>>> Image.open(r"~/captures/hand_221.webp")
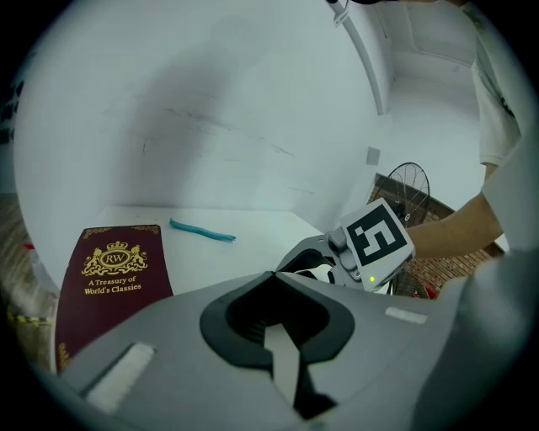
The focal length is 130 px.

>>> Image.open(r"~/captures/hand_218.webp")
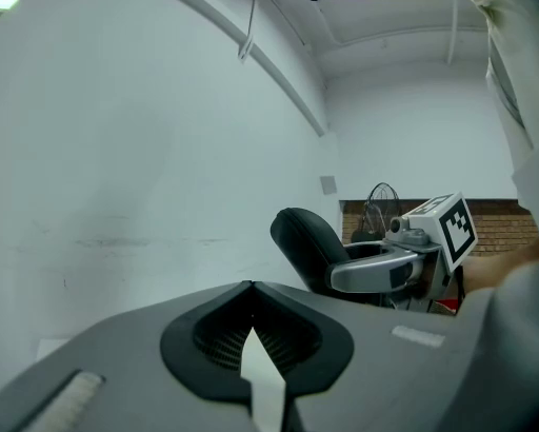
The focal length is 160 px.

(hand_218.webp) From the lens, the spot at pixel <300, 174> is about 118cm away.
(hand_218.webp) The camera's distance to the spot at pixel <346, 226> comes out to 174cm.
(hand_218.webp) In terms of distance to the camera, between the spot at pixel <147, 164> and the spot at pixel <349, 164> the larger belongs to the spot at pixel <349, 164>.
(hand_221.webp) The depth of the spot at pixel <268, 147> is 46cm.
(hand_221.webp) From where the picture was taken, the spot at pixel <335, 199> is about 111cm away.
